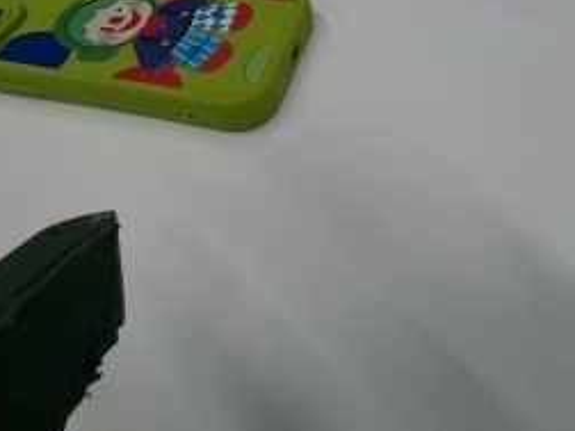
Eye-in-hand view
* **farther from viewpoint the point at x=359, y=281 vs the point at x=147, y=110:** the point at x=147, y=110
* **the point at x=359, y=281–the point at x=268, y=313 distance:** 3 cm
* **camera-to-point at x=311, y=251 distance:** 15 cm
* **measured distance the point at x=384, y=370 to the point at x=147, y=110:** 12 cm
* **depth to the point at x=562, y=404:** 12 cm
